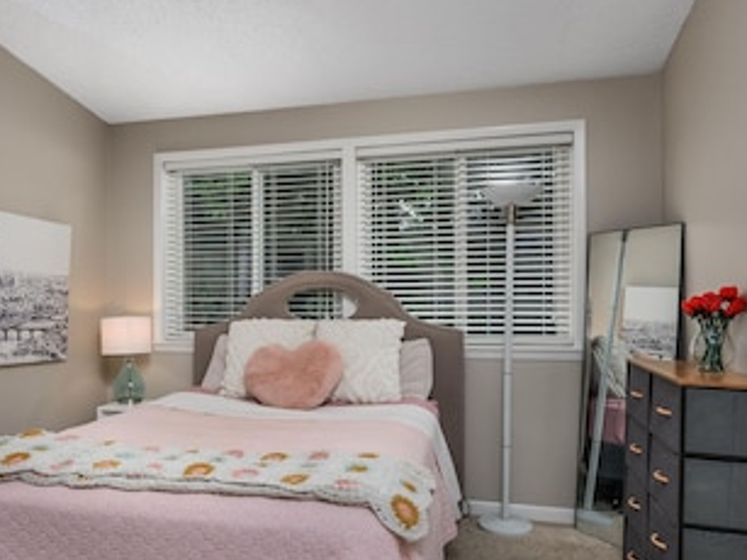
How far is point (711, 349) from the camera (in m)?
2.303
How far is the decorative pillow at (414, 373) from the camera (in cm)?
360.7
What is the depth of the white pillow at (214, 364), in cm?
393.8
